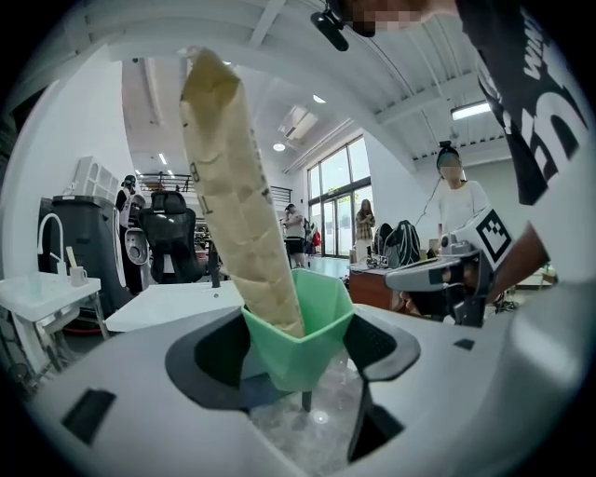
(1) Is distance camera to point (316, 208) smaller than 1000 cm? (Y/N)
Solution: Y
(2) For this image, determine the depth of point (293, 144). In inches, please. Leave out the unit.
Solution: 217.9
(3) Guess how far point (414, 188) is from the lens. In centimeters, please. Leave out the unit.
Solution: 265.4
